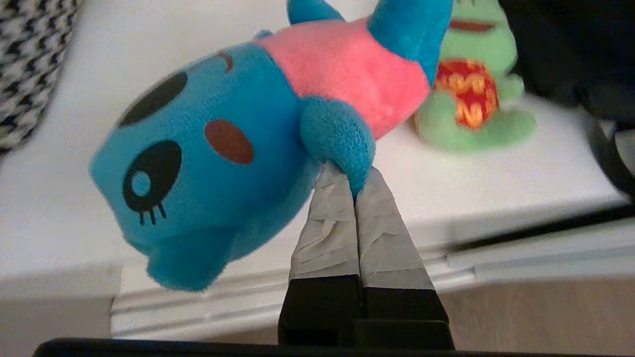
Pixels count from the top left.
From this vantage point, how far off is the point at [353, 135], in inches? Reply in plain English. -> The point at [353, 135] sits 4.8 inches from the camera.
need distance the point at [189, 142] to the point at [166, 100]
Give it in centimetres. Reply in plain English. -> The Euclidean distance from the point at [189, 142] to the point at [166, 100] measures 2.6 centimetres.
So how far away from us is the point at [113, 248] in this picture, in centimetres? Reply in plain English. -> In this image, the depth of the point at [113, 248] is roughly 25.1 centimetres.
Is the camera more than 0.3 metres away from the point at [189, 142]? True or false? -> false
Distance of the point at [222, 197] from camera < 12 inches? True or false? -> true
